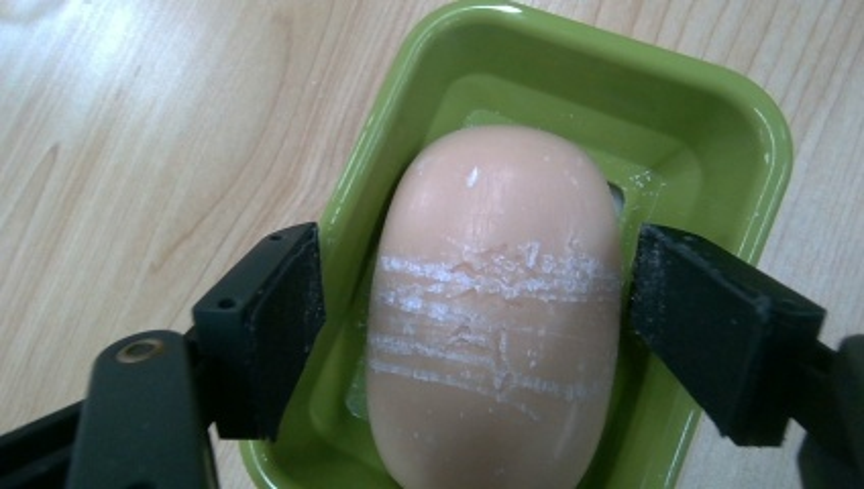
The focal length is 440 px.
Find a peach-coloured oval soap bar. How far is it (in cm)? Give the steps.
Position in the image: (494, 341)
Edges: (371, 307), (618, 307)
Span in pixels = 618 - 371 = 247 px
True span ≈ 5.0 cm
Distance = focal length · true span / span in pixels = 440 · 5.0 / 247 = 8.9 cm
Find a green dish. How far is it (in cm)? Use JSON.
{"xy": [679, 127], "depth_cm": 11.0}
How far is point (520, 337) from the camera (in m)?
0.08
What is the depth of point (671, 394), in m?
0.08
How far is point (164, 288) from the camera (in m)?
0.14
